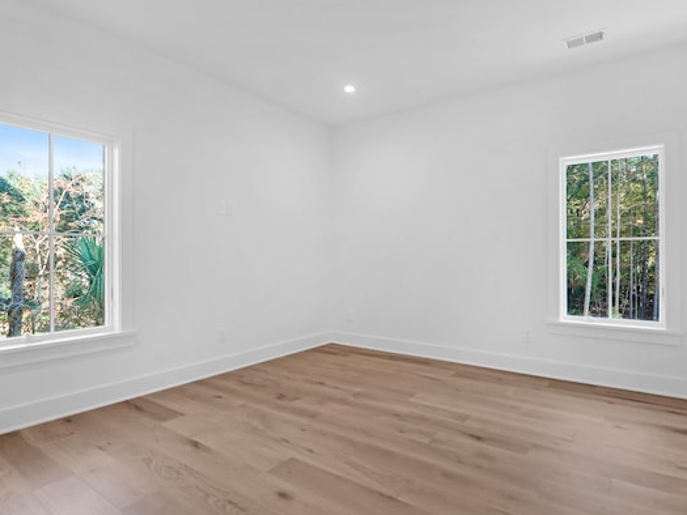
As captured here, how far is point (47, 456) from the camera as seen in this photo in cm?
242

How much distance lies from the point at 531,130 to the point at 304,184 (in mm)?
2578

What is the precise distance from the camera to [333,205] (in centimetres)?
553

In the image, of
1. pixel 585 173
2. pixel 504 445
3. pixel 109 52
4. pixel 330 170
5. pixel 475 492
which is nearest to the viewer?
pixel 475 492

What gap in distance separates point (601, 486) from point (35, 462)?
2.95m

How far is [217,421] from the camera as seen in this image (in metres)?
2.92

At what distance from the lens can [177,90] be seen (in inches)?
147

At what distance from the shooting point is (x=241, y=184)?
434cm

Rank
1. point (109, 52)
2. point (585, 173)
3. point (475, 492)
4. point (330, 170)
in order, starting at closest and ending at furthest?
point (475, 492), point (109, 52), point (585, 173), point (330, 170)

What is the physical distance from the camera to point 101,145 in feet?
11.0

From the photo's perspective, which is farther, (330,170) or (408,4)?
(330,170)

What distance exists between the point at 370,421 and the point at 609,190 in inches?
114

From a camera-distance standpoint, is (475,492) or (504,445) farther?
(504,445)

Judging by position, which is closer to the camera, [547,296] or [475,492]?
[475,492]

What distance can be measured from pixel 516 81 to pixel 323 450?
3.69 metres

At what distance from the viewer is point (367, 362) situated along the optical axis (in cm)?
447

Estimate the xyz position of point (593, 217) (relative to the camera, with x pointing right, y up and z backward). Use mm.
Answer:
(2285, 364, -3802)

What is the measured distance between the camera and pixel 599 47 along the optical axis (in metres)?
3.36

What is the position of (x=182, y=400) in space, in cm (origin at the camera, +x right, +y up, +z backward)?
(-125, -112, -334)

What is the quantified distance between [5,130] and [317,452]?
2.90 meters

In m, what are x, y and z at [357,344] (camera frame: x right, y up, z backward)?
(0.19, -1.08, -5.24)

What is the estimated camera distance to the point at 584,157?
379cm

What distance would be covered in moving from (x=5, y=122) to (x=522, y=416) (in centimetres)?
401
